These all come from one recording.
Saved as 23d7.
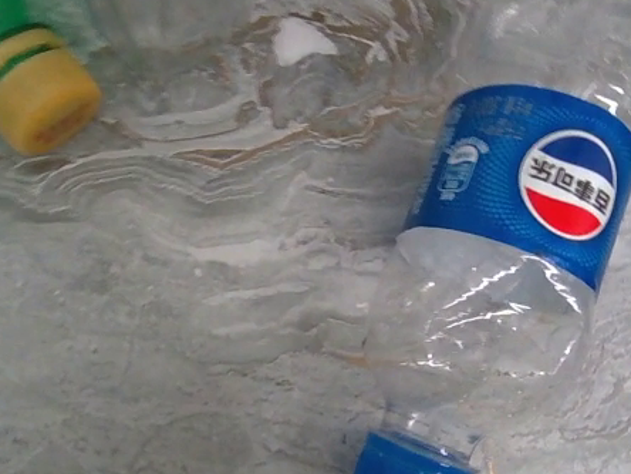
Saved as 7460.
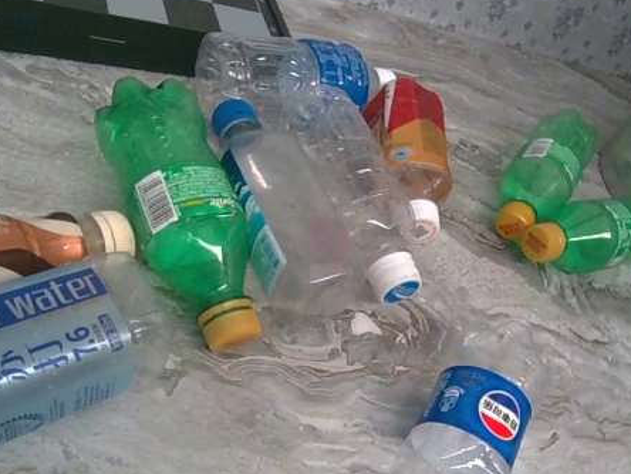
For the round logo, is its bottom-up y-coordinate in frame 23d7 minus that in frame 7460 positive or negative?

positive

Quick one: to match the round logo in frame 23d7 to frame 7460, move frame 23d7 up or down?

down

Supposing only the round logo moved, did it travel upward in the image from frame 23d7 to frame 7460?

no

